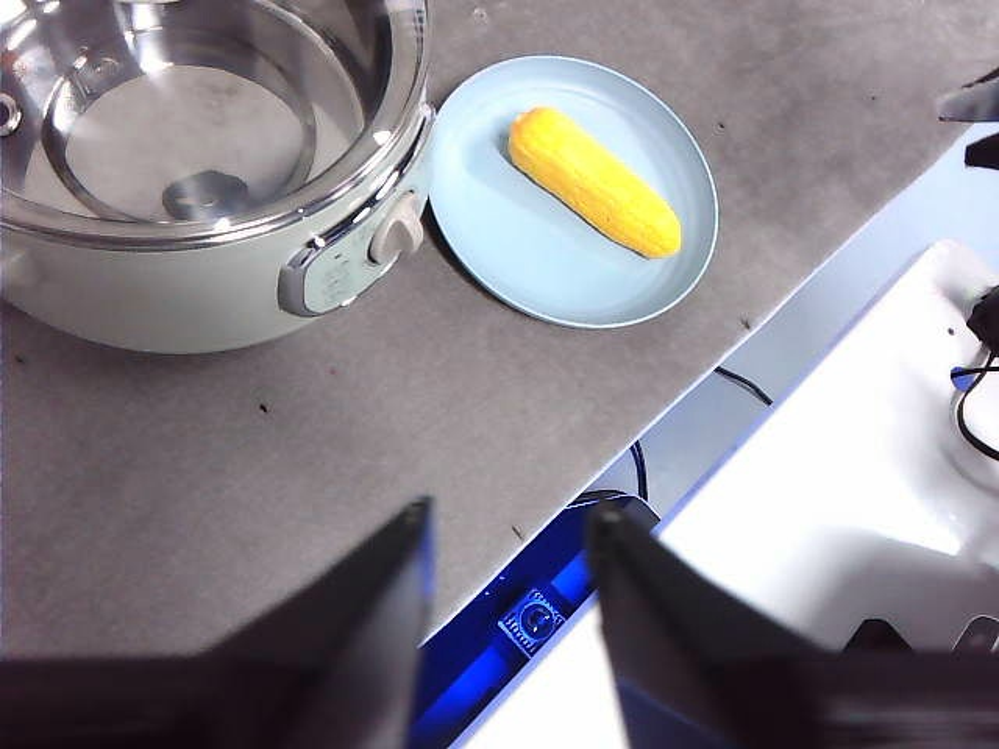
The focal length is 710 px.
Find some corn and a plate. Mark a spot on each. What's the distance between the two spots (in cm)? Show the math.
Corn: at (553, 149), depth: about 44.9 cm
Plate: at (511, 233), depth: about 45.3 cm
Difference across the image: about 5.9 cm
Depth difference = 45.3 - 44.9 = 0.4 cm
Straight-line distance = sqrt(difference across the image^2 + depth difference^2) = sqrt(5.9^2 + 0.4^2) = 5.9 cm
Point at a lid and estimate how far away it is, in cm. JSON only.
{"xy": [167, 124], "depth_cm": 39.8}
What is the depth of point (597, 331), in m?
0.45
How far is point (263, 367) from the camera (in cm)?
39.3
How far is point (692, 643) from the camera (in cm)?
8.0
